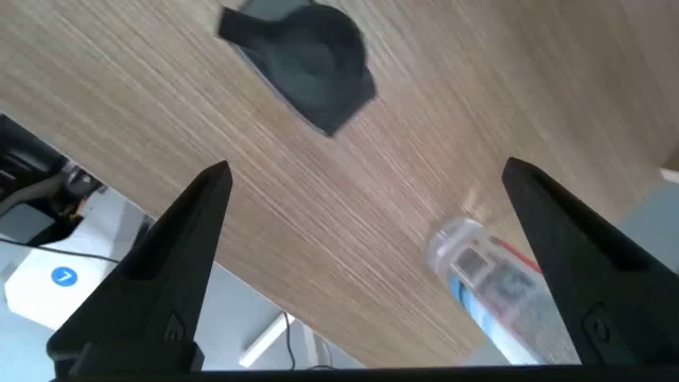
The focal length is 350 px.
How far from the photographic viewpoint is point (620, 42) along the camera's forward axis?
0.957ft

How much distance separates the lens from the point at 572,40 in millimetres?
281

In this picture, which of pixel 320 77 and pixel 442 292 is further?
pixel 442 292

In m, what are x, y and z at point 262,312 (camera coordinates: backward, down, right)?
(-1.112, 0.395, -0.241)

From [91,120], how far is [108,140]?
1.5 centimetres

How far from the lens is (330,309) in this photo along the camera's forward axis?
303mm

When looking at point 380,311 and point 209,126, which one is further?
point 380,311

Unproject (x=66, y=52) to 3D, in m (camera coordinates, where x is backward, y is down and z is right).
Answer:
(-0.204, -0.081, -0.161)

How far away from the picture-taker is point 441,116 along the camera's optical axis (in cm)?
27.2

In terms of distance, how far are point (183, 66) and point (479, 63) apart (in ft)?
0.702

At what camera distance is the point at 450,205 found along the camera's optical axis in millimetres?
299

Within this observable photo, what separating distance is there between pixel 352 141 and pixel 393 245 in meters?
0.099

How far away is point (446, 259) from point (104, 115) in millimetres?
281

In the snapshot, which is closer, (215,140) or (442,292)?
(215,140)

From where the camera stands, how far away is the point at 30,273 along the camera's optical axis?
791mm

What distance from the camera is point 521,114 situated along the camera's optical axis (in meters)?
0.289

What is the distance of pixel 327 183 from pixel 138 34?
0.509ft

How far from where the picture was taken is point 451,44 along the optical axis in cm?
25.7

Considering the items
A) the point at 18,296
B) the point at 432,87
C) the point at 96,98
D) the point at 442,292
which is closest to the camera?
the point at 96,98

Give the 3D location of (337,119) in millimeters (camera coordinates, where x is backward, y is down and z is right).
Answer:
(-254, -51, 0)

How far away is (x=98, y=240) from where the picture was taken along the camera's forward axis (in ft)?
2.676

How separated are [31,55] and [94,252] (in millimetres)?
775

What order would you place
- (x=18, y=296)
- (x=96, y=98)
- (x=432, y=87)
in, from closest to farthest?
(x=96, y=98) → (x=432, y=87) → (x=18, y=296)
